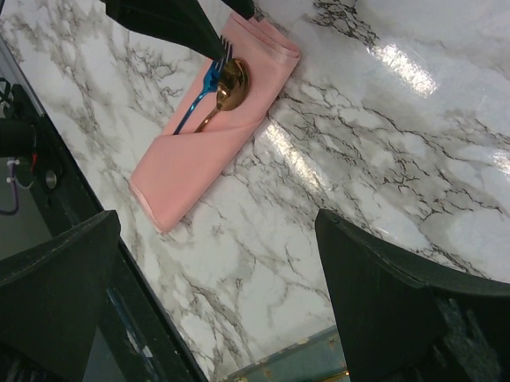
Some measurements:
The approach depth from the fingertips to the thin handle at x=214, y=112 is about 19 cm.
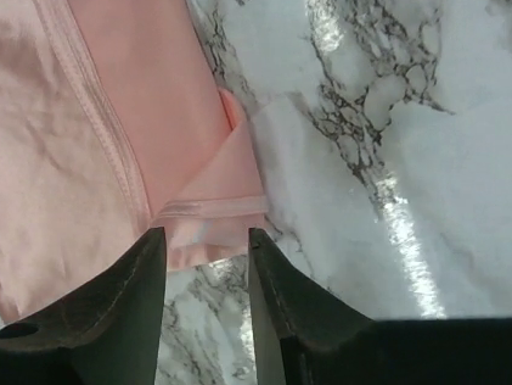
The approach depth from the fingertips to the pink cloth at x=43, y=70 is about 13 cm.
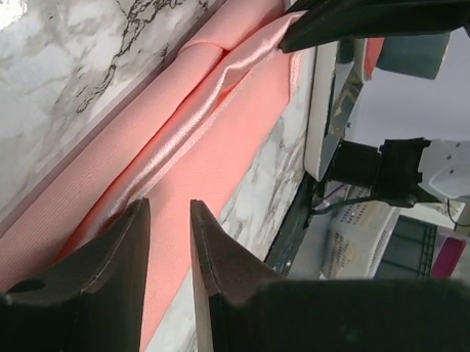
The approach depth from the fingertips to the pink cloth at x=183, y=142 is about 2 cm.
